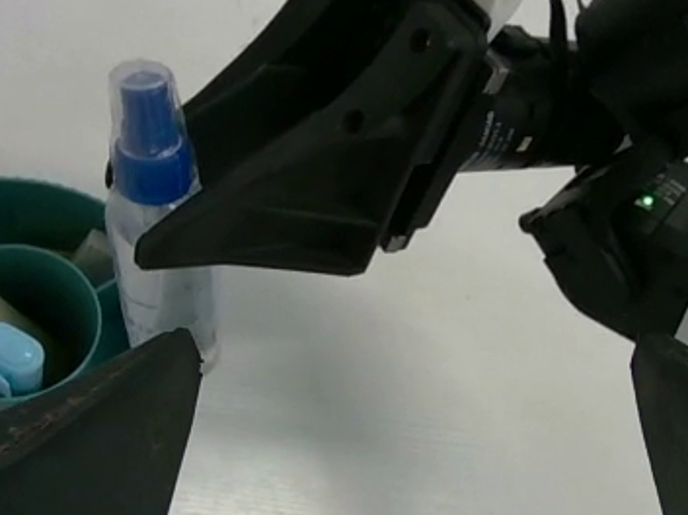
With x increasing toward the image's left edge, which of the round teal cup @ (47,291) or the blue cap @ (152,157) has the smaller x? Answer in JSON. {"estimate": "the blue cap"}
To stack the blue cap @ (152,157) on top of the round teal cup, which way across the picture must the blue cap @ (152,157) be moved, right or left? Answer in JSON. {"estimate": "left"}
If the photo is rotated 90 degrees clockwise, which ends up farther left: the blue cap @ (152,157) or the round teal cup? Answer in JSON. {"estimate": "the round teal cup"}
